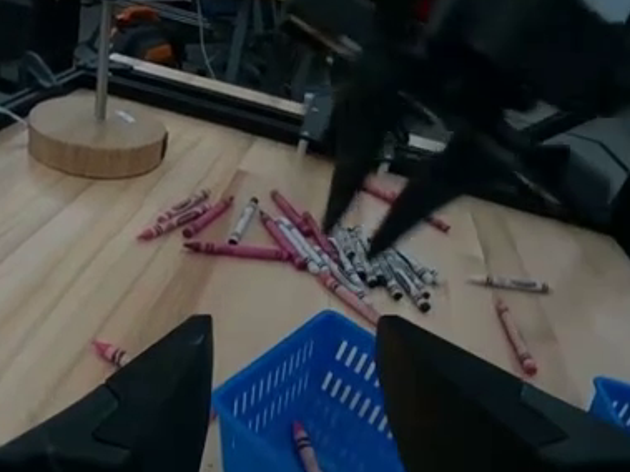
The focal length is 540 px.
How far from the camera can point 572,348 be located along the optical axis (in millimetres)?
481

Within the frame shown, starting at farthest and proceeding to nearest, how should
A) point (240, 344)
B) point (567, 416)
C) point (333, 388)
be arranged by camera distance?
point (240, 344)
point (333, 388)
point (567, 416)

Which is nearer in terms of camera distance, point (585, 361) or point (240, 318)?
point (240, 318)

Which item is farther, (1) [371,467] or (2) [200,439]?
(1) [371,467]

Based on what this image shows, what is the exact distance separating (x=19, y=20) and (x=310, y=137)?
7.910 feet

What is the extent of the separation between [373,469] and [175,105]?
1.797ft

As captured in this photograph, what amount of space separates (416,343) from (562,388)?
15.33 inches

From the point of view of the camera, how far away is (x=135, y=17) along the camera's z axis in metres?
2.26

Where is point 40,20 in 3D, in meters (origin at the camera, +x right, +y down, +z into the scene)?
(-1.316, -1.035, 2.463)

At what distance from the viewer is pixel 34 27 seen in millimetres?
2437

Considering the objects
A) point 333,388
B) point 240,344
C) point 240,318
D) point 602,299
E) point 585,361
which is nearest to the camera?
point 333,388

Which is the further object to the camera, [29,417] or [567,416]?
[29,417]

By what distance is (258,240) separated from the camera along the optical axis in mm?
491

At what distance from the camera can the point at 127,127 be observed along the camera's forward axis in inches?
21.60

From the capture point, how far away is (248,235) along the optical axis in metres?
0.49

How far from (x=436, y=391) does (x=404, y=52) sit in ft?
0.69

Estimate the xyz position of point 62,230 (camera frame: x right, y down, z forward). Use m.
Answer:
(-0.207, -0.005, 0.421)

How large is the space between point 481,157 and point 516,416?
8.53 inches

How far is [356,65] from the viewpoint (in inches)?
10.05

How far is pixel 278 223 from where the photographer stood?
1.695ft

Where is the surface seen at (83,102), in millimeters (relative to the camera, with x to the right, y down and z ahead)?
(-255, -148, 572)

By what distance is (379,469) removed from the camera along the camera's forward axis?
12.20 inches

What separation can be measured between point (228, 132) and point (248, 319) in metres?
0.37
